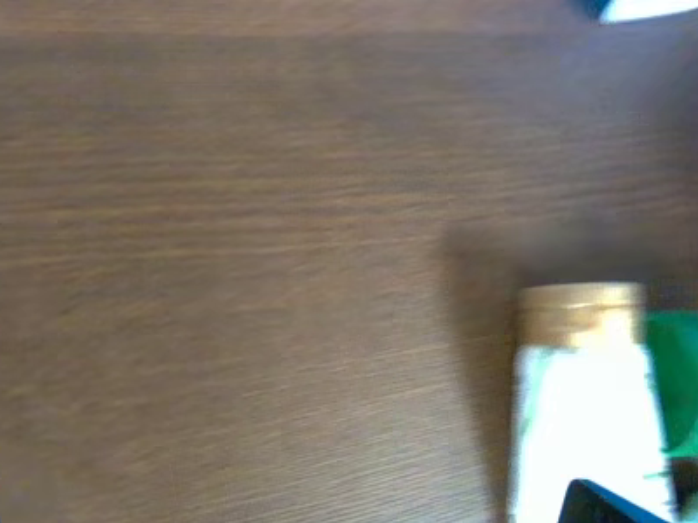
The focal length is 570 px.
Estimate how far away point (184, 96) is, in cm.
25.7
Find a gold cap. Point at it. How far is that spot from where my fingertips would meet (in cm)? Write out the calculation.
Where the fingertips would meet: at (276, 515), depth ≈ 9.5 cm
Gold cap: at (578, 314), depth ≈ 24.3 cm
Forward = object depth - fingertip depth = 24.3 - 9.5 = 14.8 cm
Right of the fingertips ≈ 12.8 cm
Down from the fingertips ≈ -3.4 cm
Straight-line distance = sqrt(forward^2 + right^2 + down^2) = sqrt(14.8^2 + 12.8^2 + (-3.4)^2) = 19.9 cm
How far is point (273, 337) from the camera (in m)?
0.26
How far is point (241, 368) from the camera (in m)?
0.25
